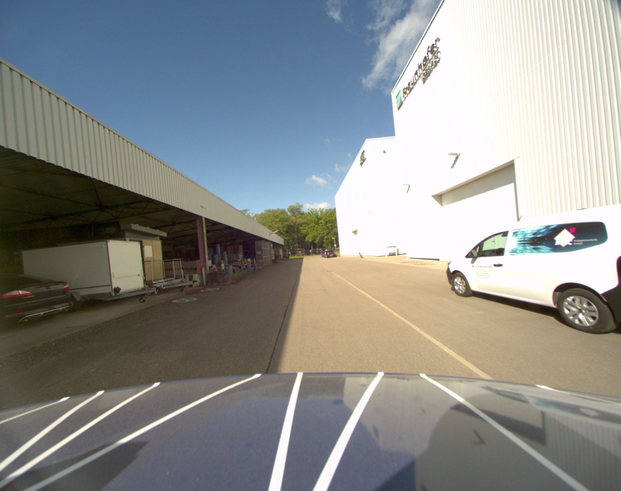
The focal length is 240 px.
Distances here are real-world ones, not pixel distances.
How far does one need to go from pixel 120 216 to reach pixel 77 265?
31.8 feet

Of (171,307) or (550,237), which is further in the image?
(171,307)

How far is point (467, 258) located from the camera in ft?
19.9

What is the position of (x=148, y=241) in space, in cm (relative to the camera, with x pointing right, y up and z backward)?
(-800, 19, -1138)

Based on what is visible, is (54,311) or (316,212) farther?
(316,212)

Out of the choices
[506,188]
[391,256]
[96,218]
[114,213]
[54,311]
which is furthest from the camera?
[391,256]

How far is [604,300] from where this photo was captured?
331 centimetres

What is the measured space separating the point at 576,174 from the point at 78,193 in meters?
19.4

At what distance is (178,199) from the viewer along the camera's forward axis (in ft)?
34.8

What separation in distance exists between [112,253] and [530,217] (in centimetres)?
1549

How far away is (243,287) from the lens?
40.2 feet

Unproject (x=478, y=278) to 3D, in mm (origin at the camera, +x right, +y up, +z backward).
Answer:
(3828, -762, -5626)

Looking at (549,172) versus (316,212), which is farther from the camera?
(316,212)

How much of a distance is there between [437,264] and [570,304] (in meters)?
11.8

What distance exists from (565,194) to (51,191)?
64.7 ft

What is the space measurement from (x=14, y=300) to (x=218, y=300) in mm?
5202

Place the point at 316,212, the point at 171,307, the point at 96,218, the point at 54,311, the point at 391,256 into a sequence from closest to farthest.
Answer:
the point at 54,311 → the point at 171,307 → the point at 96,218 → the point at 391,256 → the point at 316,212

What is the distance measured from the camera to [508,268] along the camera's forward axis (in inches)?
188

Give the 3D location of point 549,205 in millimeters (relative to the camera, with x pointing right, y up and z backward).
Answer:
(8369, 1403, -8846)

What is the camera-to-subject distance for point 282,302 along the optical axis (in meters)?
8.05

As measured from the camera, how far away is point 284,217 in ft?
251

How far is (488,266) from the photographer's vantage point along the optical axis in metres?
5.29

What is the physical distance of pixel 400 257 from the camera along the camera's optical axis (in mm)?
25667
